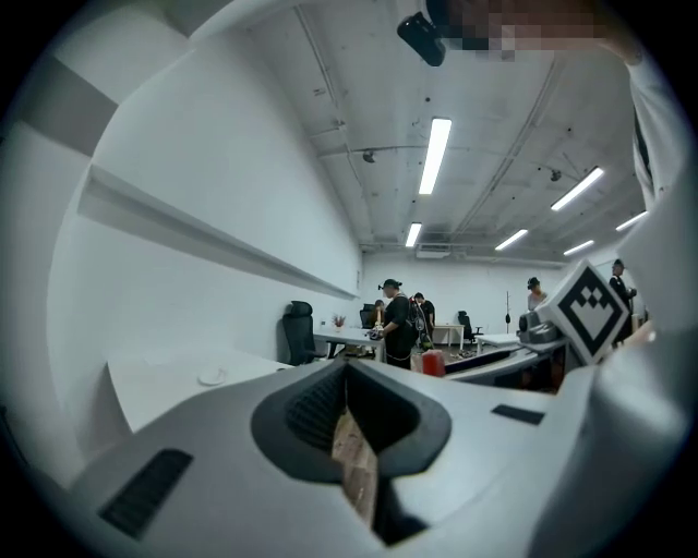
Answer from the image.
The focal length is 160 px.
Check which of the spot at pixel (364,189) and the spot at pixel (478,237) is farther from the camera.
The spot at pixel (478,237).
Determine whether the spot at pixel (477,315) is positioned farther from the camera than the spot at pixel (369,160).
Yes.
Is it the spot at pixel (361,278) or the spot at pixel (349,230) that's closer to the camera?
The spot at pixel (349,230).
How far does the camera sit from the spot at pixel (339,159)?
174 centimetres.
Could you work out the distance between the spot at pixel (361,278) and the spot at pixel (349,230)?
203 centimetres.
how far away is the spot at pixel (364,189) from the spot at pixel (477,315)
497 centimetres.
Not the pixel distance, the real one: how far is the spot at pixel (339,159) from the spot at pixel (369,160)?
49 centimetres.
